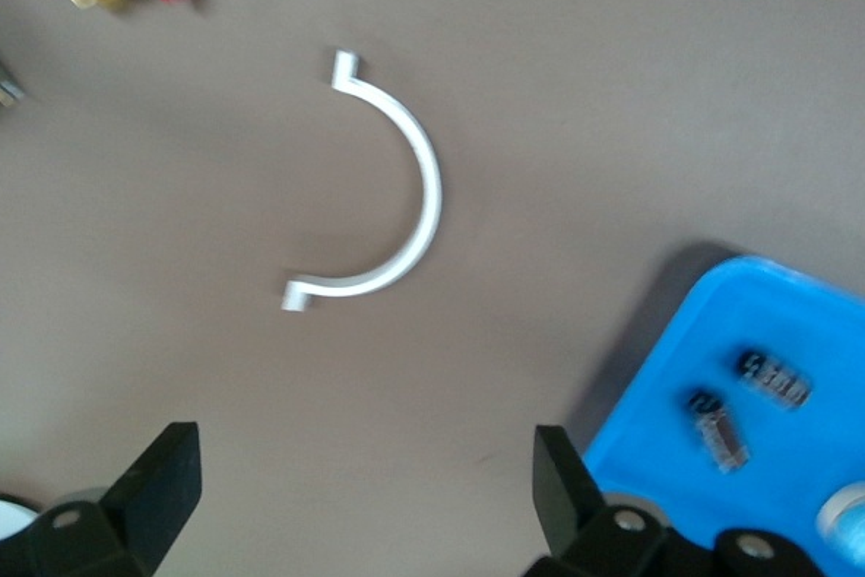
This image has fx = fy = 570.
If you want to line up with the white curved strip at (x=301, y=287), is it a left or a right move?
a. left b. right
a
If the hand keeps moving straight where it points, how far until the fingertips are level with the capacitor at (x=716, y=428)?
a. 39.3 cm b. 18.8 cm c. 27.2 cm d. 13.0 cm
c
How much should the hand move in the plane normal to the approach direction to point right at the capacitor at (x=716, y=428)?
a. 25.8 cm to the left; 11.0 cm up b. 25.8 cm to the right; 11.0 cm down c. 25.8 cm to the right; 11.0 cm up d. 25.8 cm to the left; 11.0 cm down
b
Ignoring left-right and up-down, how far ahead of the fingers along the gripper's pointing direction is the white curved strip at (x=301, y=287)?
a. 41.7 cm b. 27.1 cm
b
